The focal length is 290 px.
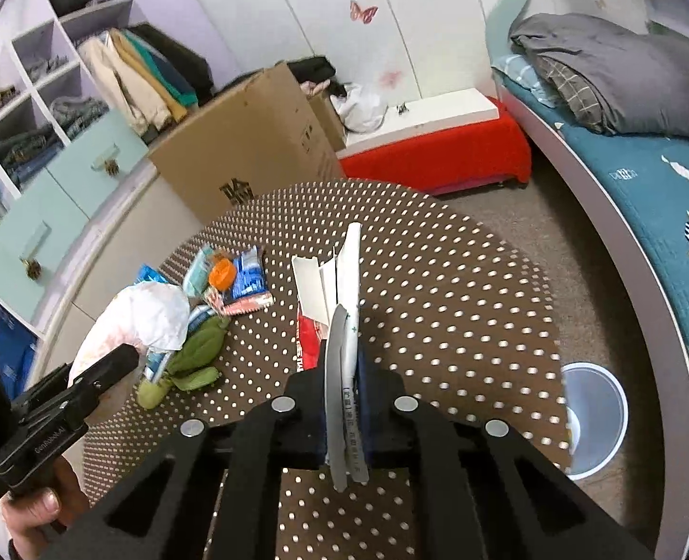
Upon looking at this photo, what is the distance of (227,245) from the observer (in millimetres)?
358

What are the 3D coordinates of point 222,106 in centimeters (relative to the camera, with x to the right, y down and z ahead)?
(-30.8, -43.7, 60.2)

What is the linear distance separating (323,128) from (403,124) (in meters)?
0.32

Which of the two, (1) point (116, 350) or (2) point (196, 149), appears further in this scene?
(2) point (196, 149)

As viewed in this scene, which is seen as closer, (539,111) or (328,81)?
(539,111)

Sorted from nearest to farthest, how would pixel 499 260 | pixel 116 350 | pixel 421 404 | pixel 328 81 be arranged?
pixel 421 404
pixel 116 350
pixel 499 260
pixel 328 81

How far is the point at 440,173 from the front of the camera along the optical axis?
1.11 metres

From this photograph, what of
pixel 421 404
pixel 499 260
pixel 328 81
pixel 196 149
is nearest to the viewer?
pixel 421 404

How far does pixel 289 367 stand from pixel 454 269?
14.0cm

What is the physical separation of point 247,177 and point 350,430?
83.6 cm

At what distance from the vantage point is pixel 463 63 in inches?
38.66

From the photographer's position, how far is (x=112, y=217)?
2.232 feet

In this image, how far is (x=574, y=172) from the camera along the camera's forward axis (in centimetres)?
62.8

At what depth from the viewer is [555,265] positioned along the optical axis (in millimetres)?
850

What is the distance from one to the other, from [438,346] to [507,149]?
1.14 metres

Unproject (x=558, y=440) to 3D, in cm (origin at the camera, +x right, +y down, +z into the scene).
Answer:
(11.3, 8.5, 10.7)

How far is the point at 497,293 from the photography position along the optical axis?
17.6 cm

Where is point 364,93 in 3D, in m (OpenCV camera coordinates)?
(0.082, -0.784, 1.058)

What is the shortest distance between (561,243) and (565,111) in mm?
488

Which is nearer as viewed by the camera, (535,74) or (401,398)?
(401,398)

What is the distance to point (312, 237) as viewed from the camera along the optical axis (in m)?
0.29

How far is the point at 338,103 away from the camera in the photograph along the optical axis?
1039mm

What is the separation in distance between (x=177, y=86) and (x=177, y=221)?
513 mm
